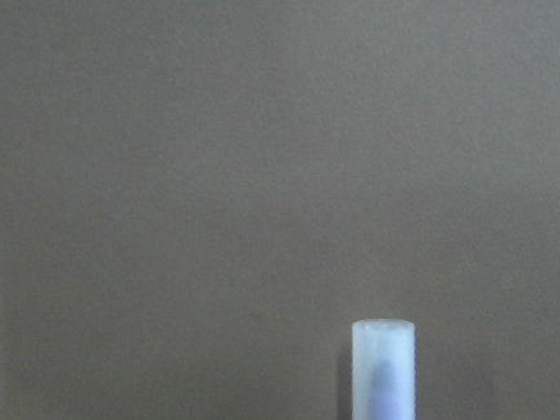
<question>Range to point x=520, y=180?
A) 164 mm
B) 260 mm</question>
<answer>A)</answer>
<question>71 mm — is point x=267, y=378 closer than that to the camera?
A) No
B) Yes</question>
<answer>A)</answer>
<question>does the camera sit more than 200 mm from point x=421, y=272
A) Yes
B) No</question>
<answer>B)</answer>
